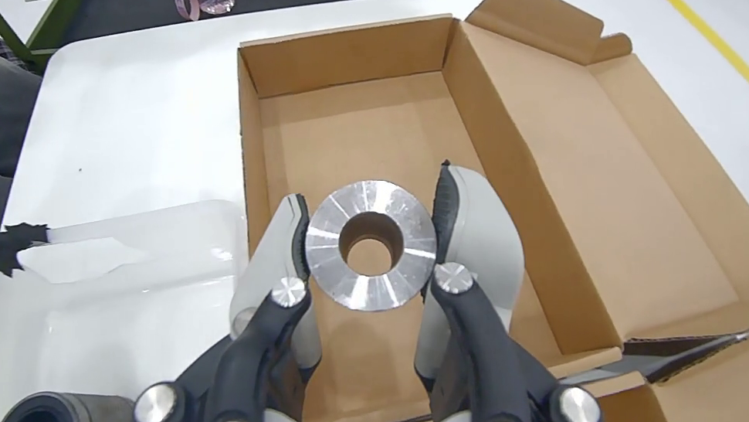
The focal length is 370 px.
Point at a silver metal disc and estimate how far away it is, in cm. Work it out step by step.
Position in the image: (364, 210)
Opposite edges: (370, 180), (370, 311)
Span in pixels = 311 - 180 = 131 px
Real span ≈ 3.9 cm
Distance = focal length · real span / span in pixels = 370 · 3.9 / 131 = 11.0 cm
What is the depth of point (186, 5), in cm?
71.9
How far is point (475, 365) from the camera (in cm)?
7.1
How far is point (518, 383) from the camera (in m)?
0.067
